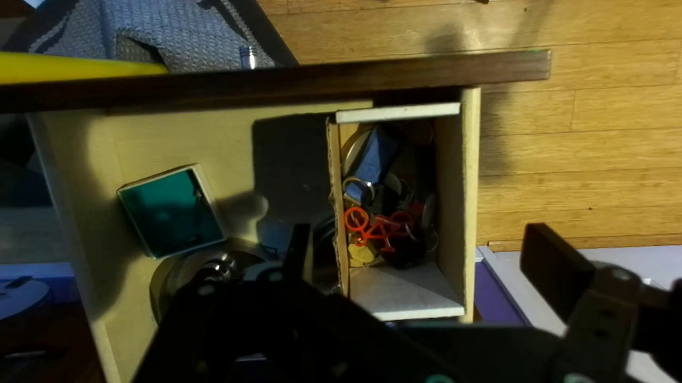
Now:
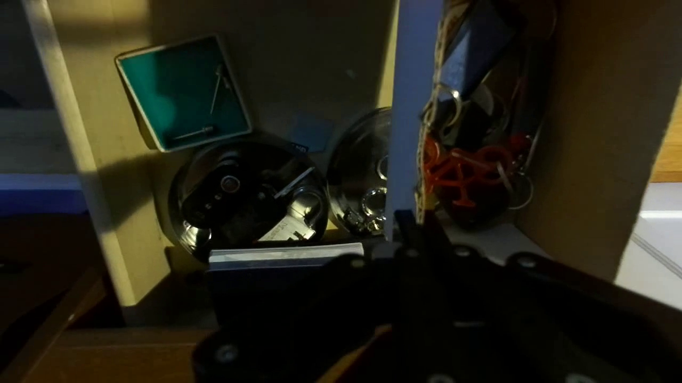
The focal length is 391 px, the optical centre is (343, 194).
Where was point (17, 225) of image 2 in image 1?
[61, 315]
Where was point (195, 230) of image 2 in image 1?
hidden
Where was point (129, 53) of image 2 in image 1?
[128, 185]
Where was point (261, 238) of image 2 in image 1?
hidden
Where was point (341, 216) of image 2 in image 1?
hidden
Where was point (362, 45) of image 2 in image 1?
[312, 165]
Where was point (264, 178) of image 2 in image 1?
[239, 278]
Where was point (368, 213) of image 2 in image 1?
hidden
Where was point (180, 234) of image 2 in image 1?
hidden
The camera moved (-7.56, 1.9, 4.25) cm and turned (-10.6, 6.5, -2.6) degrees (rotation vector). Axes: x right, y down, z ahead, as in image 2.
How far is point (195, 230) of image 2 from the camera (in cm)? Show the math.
Match in image 1: hidden, so can't triangulate
Estimated depth: about 32.8 cm
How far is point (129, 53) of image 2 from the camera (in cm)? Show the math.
Match in image 1: (128, 185)
Lens distortion: small
Without the rotation = (128, 185) rotated by (10.6, -6.5, 2.6) degrees = (62, 96)
Parallax in x = 62 - 129 = -67 px
Pixels from centre = 62 - 343 = -281 px
Depth = (focal length * move right - pixels from centre * move ahead) / parallax = (391 * (-7.56) - (-281) * 4.25) / (-67) = (-2955.96 - (-1194.25)) / (-67) = -1761.71 / (-67) = 26.3 cm
